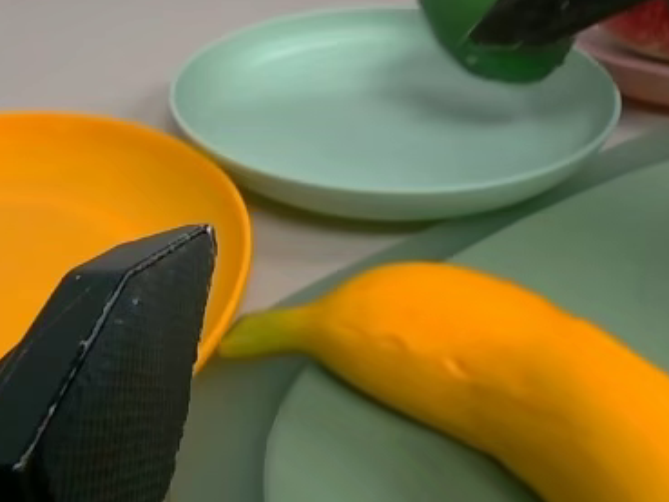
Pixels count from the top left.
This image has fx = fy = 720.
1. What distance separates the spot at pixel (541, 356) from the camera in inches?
6.4 inches
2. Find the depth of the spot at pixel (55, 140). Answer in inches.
11.8 inches
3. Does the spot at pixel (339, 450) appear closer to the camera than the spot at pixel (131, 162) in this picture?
Yes
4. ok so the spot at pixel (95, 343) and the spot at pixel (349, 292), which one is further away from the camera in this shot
The spot at pixel (349, 292)
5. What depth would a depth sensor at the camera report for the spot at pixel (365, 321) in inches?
7.1 inches
